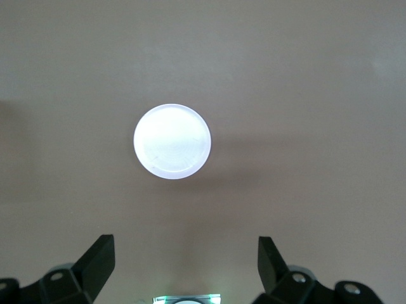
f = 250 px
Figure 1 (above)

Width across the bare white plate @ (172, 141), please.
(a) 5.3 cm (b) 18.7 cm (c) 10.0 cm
(b) 18.7 cm
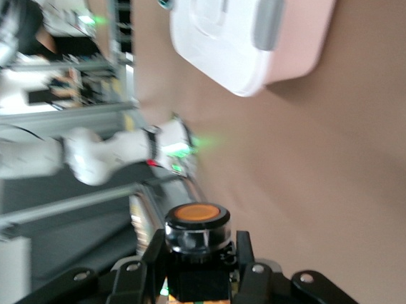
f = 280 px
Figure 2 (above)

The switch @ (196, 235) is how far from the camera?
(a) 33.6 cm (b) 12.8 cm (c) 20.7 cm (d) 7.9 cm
(b) 12.8 cm
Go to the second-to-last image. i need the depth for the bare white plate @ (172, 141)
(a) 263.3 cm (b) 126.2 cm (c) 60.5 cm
(c) 60.5 cm
